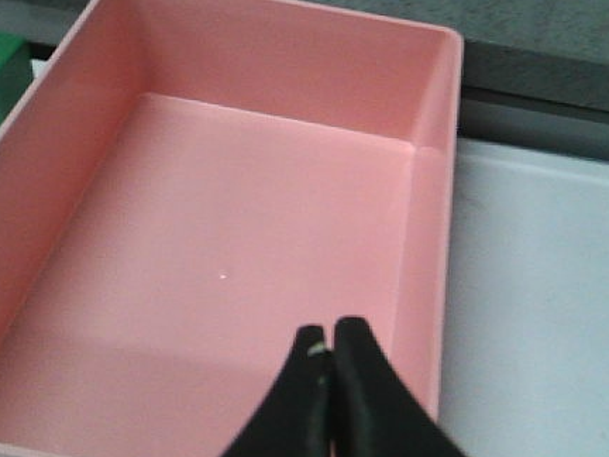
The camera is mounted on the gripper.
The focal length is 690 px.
Query: depth from camera for the spot at (334, 264)
I need it in cm. Digits only.
Result: 44.5
Query: If I'm looking through this camera, how far away is the spot at (398, 327), in cm? Digits only.
Result: 40.9
Query: Please report the distance between the lens and the spot at (478, 308). I need it in cm. Digits only.
Result: 43.9
Query: Please determine how far apart the spot at (164, 279) and the spot at (195, 13) are. I need it in cm. Digits only.
Result: 18.2
Query: Depth to the spot at (255, 229), please. I need it in cm. Digits only.
Result: 45.7
Query: Please estimate how far the spot at (398, 327) lies from the spot at (478, 308). I need it in cm. Digits only.
Result: 6.3
Query: What's the camera's distance to the spot at (195, 13), in cm? Digits only.
Result: 46.8
Query: What depth would a depth sensor at the camera report for the spot at (209, 216), in cm? Digits only.
Result: 46.1
